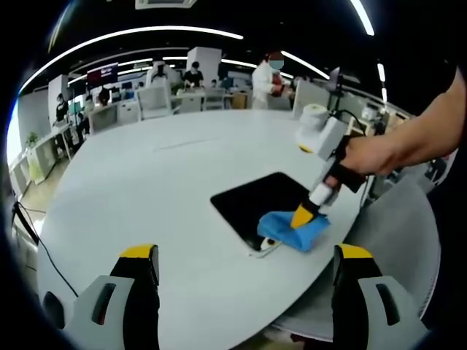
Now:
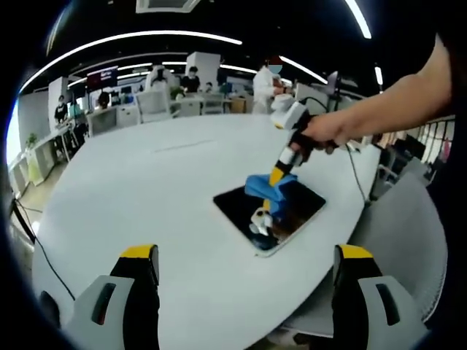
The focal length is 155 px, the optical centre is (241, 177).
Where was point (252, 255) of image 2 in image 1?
[247, 255]
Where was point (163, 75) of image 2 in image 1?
[163, 71]
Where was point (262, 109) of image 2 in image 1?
[262, 104]
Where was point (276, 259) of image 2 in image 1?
[270, 259]
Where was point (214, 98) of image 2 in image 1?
[215, 93]
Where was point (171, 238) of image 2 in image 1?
[170, 238]
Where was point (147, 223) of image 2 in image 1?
[147, 223]
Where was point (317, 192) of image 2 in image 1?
hidden
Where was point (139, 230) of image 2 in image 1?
[140, 230]
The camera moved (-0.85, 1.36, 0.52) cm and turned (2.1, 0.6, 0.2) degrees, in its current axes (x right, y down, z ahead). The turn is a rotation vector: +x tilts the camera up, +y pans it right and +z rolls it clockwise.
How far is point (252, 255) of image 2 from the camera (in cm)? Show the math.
Same point in image 1: (247, 255)
Lens distortion: too large to triangulate
Depth by eye ≈ 21.8 cm
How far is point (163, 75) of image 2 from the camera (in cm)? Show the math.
Same point in image 1: (163, 71)
Lens distortion: too large to triangulate
Depth by eye ≈ 154.4 cm
